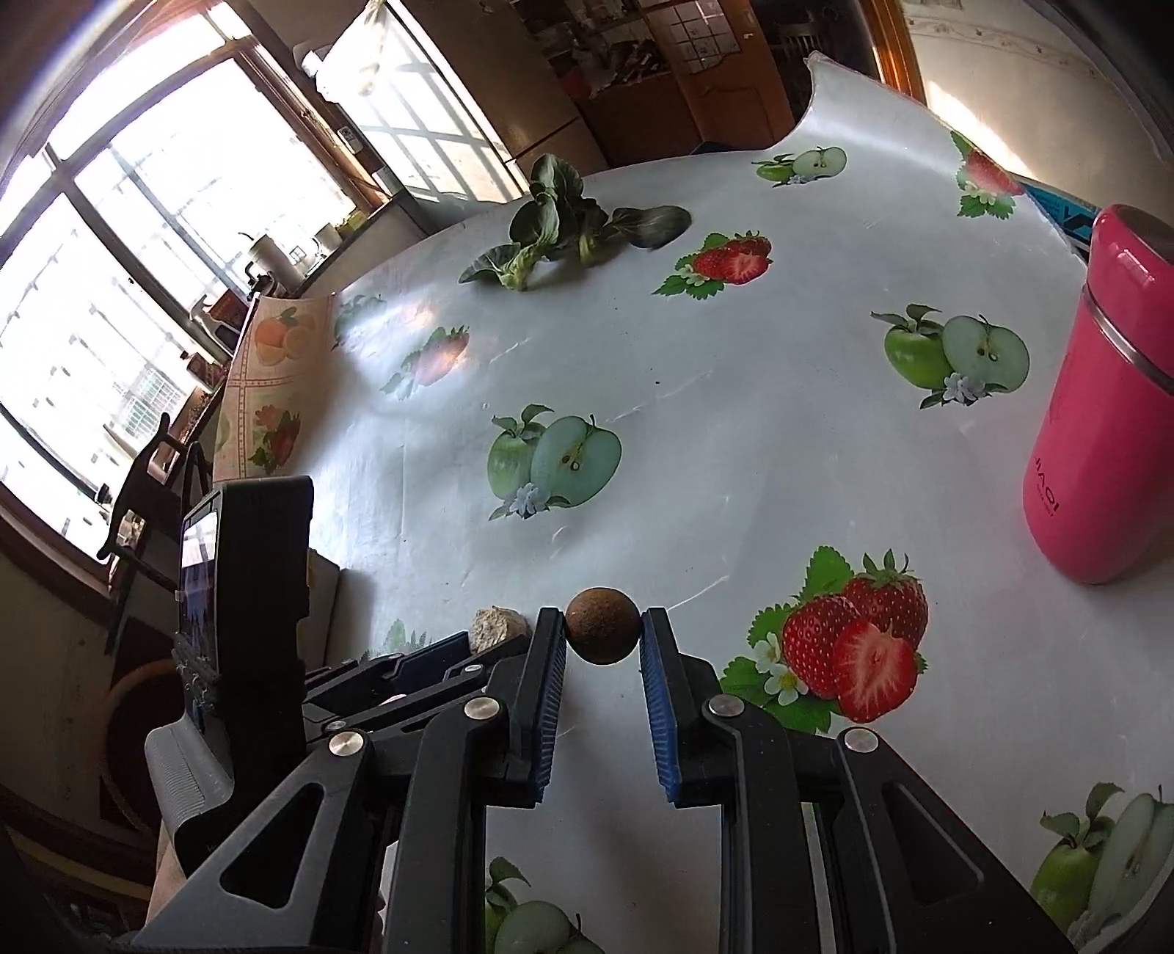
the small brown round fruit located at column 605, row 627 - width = 21 mm.
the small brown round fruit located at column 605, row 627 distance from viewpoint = 113 mm.
